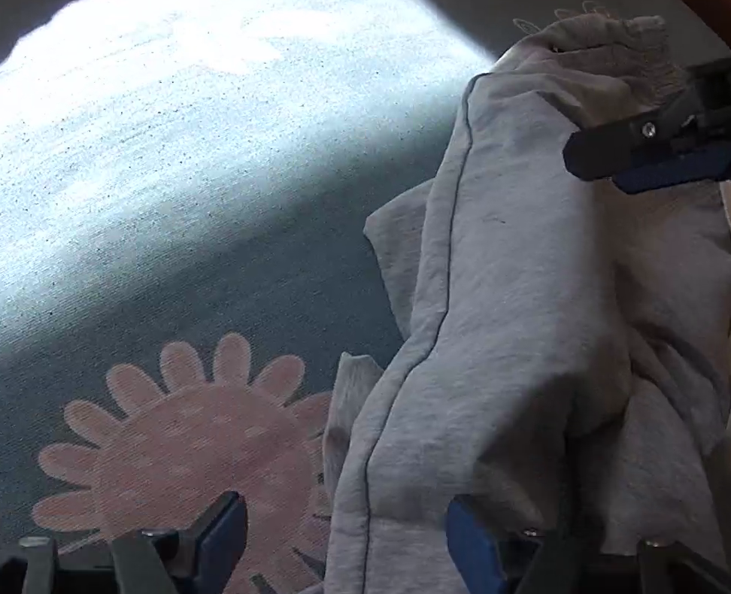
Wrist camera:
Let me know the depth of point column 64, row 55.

326 mm.

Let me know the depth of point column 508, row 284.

214 mm.

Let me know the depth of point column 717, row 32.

649 mm.

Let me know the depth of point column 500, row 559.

91 mm.

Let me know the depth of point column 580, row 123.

281 mm.

